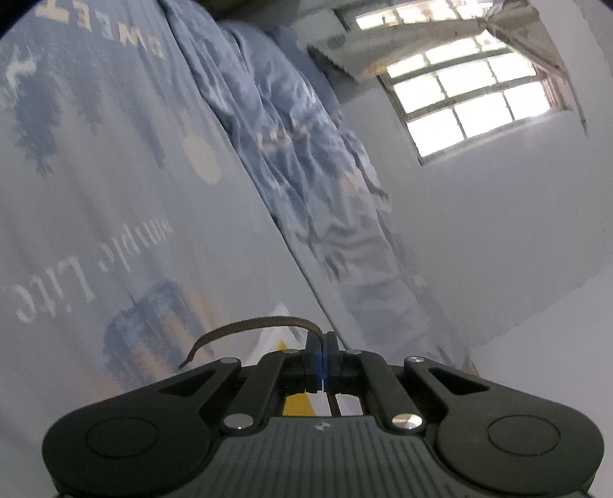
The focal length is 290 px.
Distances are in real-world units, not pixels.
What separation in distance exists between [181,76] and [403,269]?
1.033m

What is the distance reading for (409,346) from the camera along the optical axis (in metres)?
0.966

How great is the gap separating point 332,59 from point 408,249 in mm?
927

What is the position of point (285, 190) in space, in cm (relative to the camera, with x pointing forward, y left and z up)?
(66.3, 8.8, 18.5)

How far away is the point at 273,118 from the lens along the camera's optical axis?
72.8 cm

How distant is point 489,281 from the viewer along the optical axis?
4.767 ft

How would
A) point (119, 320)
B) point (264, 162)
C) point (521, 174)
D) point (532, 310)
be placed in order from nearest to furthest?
point (119, 320)
point (264, 162)
point (521, 174)
point (532, 310)

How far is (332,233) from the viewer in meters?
0.785

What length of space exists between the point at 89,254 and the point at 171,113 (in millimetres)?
272

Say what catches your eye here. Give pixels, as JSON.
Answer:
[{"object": "lace", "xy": [245, 327]}]

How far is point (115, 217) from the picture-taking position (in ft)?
0.593

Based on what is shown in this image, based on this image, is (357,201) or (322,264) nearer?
(322,264)

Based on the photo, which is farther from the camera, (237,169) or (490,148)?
(490,148)

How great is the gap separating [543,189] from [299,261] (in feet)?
5.058

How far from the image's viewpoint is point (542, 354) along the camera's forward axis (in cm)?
123.5

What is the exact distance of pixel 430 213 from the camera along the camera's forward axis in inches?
53.19

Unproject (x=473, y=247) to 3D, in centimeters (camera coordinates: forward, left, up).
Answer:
(139.5, -81.9, 11.5)

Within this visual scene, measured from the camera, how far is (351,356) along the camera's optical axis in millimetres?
103
